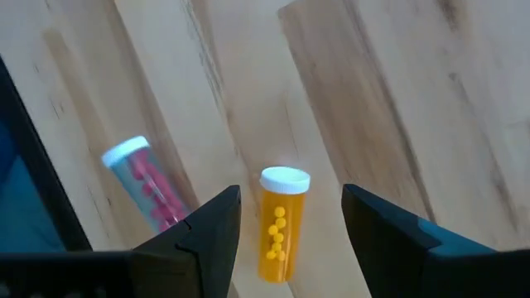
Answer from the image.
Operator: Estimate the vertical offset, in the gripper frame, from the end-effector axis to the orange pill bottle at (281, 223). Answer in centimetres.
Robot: The gripper should go 3.3 centimetres down.
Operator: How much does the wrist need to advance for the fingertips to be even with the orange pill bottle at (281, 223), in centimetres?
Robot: That'd be 2.7 centimetres.
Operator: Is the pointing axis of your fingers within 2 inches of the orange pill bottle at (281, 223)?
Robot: yes
